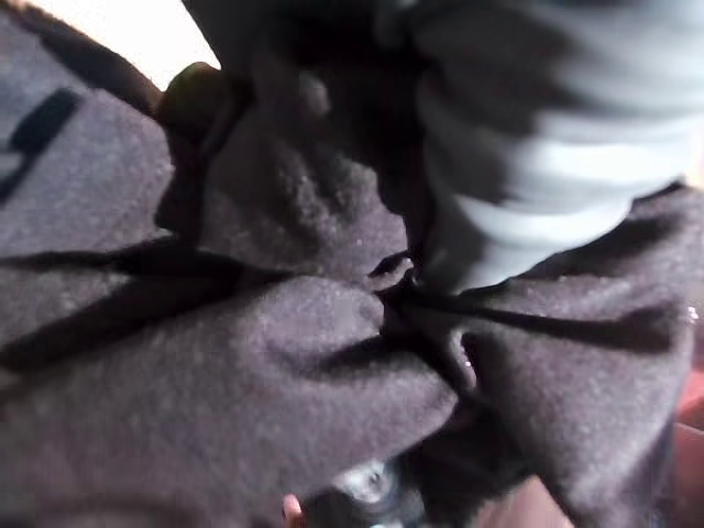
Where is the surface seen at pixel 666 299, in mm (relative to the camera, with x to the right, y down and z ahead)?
(61, 3, 68)

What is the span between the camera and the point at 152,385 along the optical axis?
6.4 centimetres

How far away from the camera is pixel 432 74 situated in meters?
0.058

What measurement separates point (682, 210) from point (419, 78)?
57 mm

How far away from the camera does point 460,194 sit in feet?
0.200

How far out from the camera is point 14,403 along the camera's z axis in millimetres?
65

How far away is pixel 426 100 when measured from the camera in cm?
5.8

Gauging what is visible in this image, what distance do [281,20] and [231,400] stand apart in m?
0.070

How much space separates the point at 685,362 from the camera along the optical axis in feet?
0.219

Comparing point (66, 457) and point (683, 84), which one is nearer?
point (683, 84)

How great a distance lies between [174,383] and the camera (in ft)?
0.211

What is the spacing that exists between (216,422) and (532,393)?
5.8 centimetres

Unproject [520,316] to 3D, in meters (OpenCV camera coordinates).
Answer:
(0.031, 0.006, 0.067)

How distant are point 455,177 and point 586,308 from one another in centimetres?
3.7

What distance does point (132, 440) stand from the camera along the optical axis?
67mm

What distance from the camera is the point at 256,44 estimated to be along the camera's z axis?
6.3 centimetres

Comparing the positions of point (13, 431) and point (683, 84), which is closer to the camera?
point (683, 84)

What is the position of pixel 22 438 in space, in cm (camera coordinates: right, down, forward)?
(-6.6, 3.0, 6.7)

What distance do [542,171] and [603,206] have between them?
18 mm
